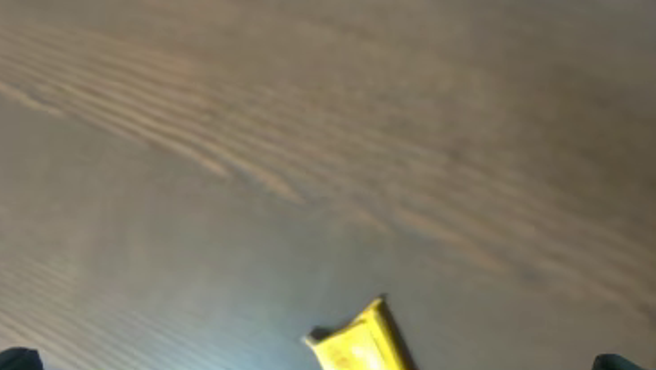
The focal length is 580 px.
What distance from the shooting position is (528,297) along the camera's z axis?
0.402 metres

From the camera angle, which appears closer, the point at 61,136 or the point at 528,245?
the point at 528,245

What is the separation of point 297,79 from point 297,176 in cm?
8.0

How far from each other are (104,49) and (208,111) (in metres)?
0.117

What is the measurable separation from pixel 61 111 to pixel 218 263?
7.76 inches

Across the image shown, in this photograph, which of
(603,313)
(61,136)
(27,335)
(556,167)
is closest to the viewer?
(603,313)

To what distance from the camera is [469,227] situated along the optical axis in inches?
16.49

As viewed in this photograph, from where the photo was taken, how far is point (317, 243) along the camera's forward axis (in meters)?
0.431

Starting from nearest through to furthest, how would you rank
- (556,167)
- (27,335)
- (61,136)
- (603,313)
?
(603,313) < (556,167) < (27,335) < (61,136)

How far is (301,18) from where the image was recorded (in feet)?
1.562

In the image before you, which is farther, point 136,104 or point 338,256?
point 136,104

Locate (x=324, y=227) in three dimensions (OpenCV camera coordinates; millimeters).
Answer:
(-3, 32, 434)

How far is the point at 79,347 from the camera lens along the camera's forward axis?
0.438 m

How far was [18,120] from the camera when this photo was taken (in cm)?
49.3

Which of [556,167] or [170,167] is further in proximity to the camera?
[170,167]

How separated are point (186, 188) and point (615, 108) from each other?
32.7cm

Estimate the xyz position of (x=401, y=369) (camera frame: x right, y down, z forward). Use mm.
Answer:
(48, 121, 385)

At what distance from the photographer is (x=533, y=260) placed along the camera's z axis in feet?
1.337

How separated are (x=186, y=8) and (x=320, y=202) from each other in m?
0.211

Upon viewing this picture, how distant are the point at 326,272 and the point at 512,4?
252 millimetres

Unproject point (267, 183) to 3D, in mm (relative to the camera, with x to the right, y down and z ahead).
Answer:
(-47, -2, 448)

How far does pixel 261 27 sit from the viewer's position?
0.480 metres

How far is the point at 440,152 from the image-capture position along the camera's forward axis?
1.425 ft
